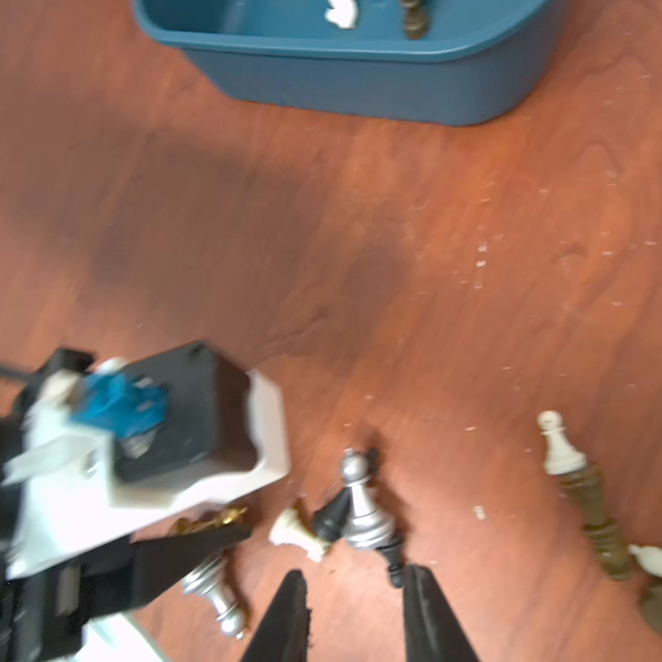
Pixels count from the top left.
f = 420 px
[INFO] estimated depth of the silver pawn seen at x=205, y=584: 22.6cm.
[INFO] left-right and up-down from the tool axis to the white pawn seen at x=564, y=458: 8.3cm right and 2.5cm down.
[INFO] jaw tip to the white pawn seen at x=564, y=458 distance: 11.6cm.
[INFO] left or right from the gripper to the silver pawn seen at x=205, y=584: Left.
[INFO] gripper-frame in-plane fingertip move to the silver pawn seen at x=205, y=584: 8.7cm left and 11.5cm down.
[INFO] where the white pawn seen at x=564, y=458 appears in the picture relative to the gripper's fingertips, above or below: Above.
